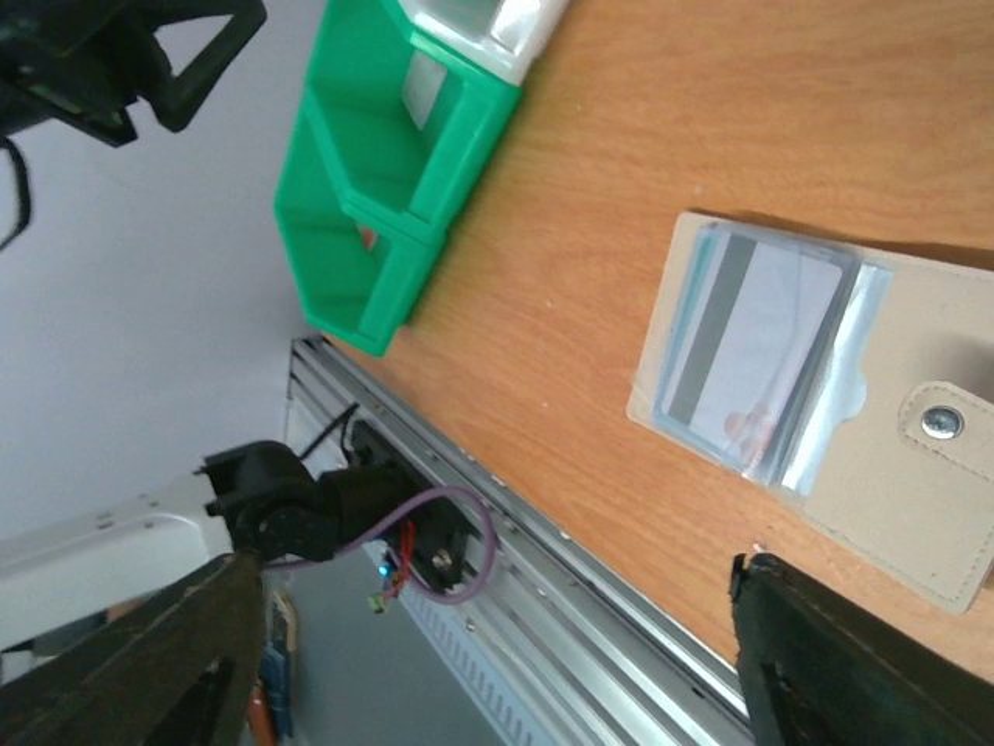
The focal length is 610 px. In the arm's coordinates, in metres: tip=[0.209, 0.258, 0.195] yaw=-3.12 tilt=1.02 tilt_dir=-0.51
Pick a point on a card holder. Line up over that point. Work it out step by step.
Card holder: pixel (903, 490)
Going straight down, the gripper lands at: (936, 473)
Gap right in the picture ≈ -0.010 m
Gap up in the picture ≈ -0.008 m
Picture right, in the arm's axes = (cos(yaw), sin(yaw)) = (cos(-3.12), sin(-3.12)) = (-1.000, -0.022)
Picture up, in the arm's axes = (-sin(yaw), cos(yaw)) = (0.022, -1.000)
Move = gap right × picture right + gap up × picture up = -0.010 × (-1.000, -0.022) + (-0.008) × (0.022, -1.000) = (0.010, 0.008) m
New position = tip + move = (0.209, 0.258) + (0.010, 0.008) = (0.219, 0.266) m
Distance to move = √(0.010² + 0.008²) = 0.013 m
Lined up already (within 0.02 m)? 0.013 < 0.02, so yes
